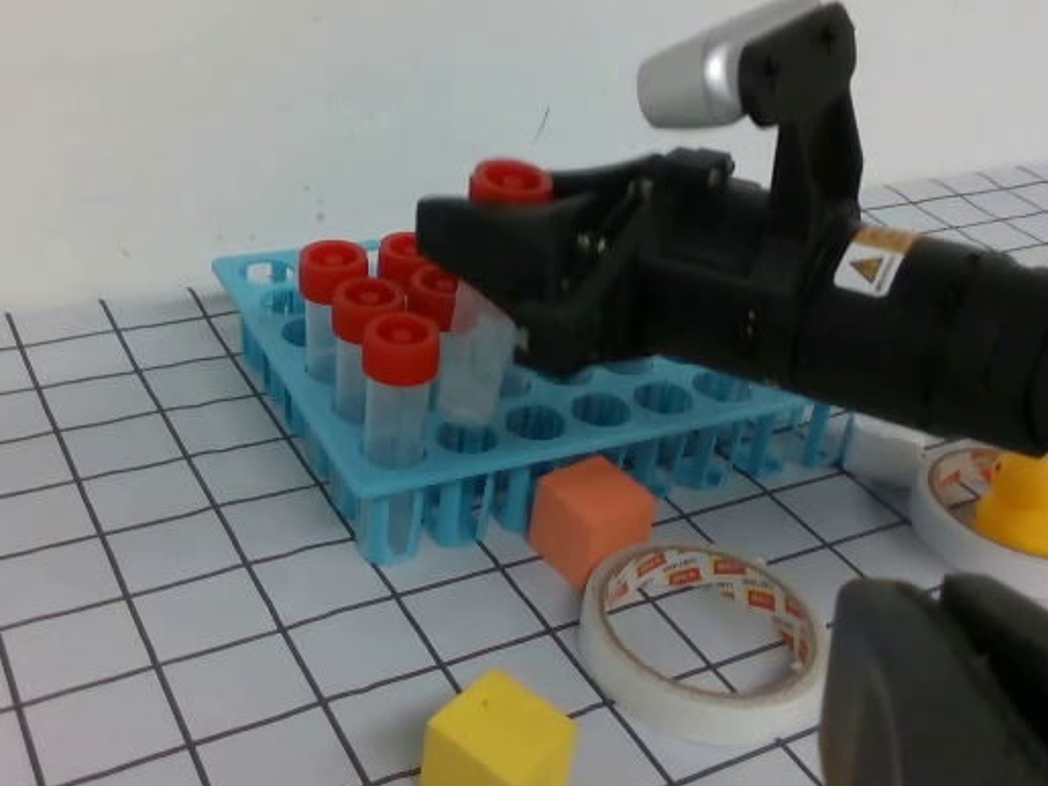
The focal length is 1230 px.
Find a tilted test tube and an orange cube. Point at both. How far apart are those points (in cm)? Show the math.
Tilted test tube: at (481, 351), depth ≈ 46.9 cm
Orange cube: at (593, 520), depth ≈ 48.8 cm
Difference in the image plane ≈ 8.0 cm
Depth difference = 48.8 - 46.9 = 1.9 cm
Total distance = √(difference in the image plane² + depth difference²) = √(8.0² + 1.9²) = 8.2 cm
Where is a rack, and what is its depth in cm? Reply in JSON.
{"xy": [393, 508], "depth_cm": 48.8}
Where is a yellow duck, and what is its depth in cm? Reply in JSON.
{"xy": [1042, 503], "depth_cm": 53.0}
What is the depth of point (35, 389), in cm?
58.9
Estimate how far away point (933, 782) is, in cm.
8.0
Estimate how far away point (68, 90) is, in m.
0.610
